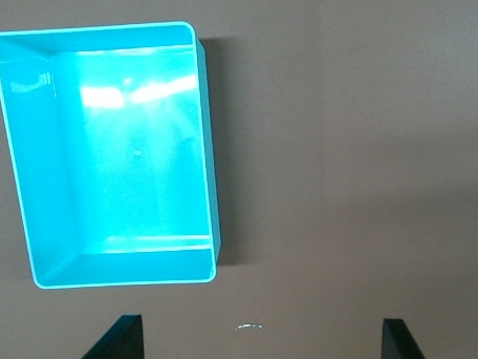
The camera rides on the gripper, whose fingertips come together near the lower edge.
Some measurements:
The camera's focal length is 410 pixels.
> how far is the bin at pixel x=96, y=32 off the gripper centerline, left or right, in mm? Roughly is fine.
left 214 millimetres
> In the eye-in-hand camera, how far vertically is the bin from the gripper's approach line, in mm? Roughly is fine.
up 217 millimetres
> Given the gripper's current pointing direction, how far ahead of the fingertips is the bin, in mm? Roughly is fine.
327 millimetres
